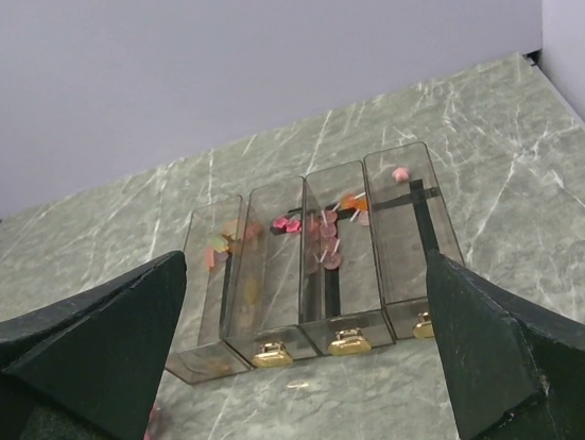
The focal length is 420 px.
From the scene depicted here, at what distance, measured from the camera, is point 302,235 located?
535 mm

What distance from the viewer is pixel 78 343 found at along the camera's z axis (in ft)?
0.29

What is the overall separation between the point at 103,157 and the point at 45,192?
0.612 ft

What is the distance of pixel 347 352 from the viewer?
40.1cm

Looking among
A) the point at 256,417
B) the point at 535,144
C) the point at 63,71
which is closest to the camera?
the point at 256,417

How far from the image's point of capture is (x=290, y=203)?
2.025 ft

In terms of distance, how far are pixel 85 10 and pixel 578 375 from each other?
77.2cm

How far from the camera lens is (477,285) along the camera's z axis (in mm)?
105

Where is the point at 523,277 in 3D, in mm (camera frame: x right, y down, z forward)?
(231, 58, 403)

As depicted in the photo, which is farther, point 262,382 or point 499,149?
point 499,149

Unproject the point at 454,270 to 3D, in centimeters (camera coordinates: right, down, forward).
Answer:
(4.7, 1.5, 11.9)

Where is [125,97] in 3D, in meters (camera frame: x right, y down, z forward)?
(-0.296, -0.219, 0.755)

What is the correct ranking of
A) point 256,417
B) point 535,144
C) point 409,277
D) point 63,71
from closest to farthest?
1. point 256,417
2. point 409,277
3. point 535,144
4. point 63,71

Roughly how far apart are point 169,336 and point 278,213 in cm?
47.8

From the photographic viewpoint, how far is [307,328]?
40.8cm

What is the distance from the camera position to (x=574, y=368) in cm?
5.9

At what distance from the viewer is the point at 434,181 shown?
1.751 feet

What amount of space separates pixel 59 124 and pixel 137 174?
0.16m

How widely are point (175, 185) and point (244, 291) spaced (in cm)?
32.4

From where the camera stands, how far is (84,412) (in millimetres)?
90

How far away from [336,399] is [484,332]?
1.111ft

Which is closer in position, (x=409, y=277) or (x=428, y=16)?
(x=409, y=277)

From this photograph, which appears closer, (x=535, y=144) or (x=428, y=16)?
(x=535, y=144)
